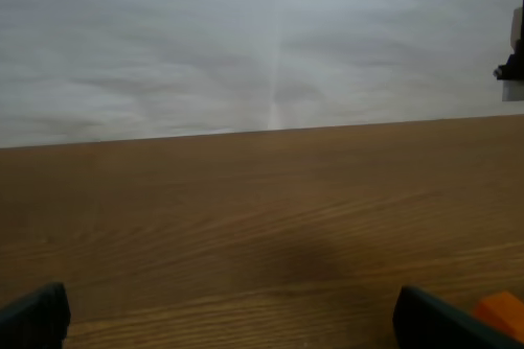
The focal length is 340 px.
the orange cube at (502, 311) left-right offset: 7.1 inches right
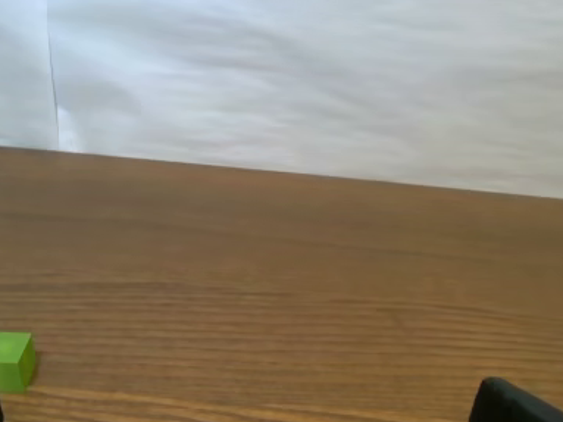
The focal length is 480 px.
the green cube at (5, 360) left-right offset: 5.7 inches left
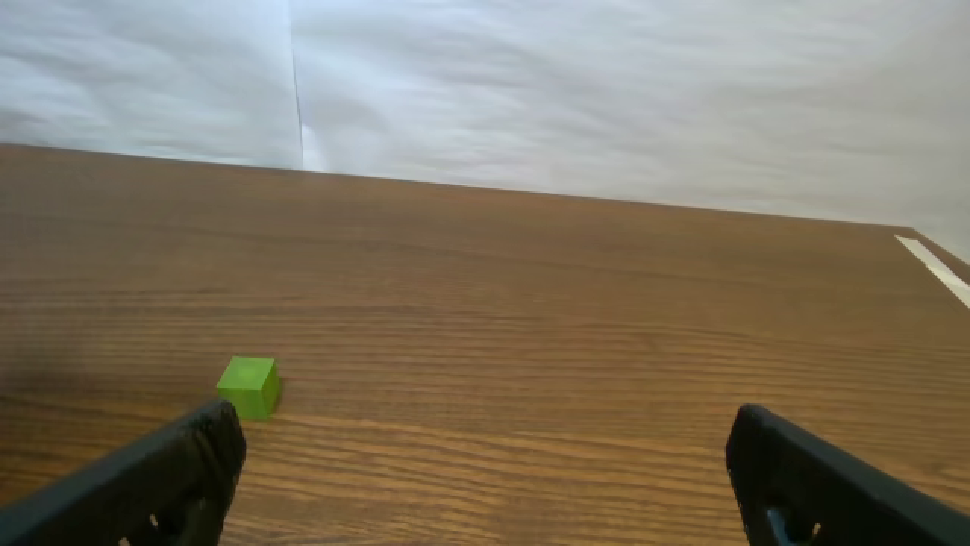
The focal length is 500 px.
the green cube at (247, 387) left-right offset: 5.7 inches left
